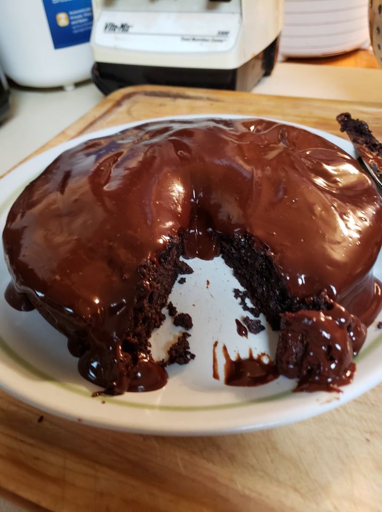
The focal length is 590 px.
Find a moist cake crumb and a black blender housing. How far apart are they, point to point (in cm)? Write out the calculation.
Moist cake crumb: pixel (180, 351), depth ≈ 37.3 cm
Black blender housing: pixel (186, 75), depth ≈ 62.7 cm
Difference across the image ≈ 25.3 cm
Depth difference = 62.7 − 37.3 = 25.4 cm
Distance = √(difference across the image² + depth difference²) = √(25.3² + 25.4²) = 35.9 cm
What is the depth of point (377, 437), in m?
0.342
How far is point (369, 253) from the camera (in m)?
0.367
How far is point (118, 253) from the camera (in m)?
0.363
